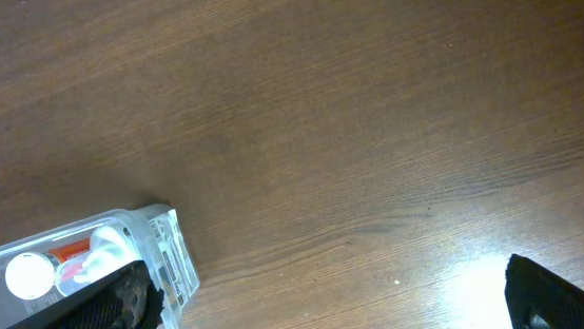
[request] Tell me the distance from the camera to the white cap near (28, 273). No need to be exact. Say it as you would aloud.
[reply] twenty-five centimetres
[request] gripper has to go left to reach the white cap near (28, 273)? Write 1 for yes and 0 for no.
[reply] 1
